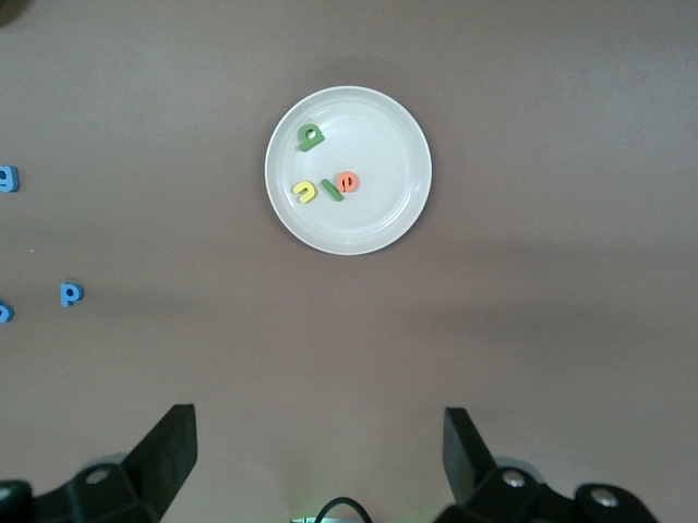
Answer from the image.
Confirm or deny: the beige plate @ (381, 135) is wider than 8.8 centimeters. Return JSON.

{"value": true}

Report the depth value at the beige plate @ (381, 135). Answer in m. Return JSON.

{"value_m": 0.510}

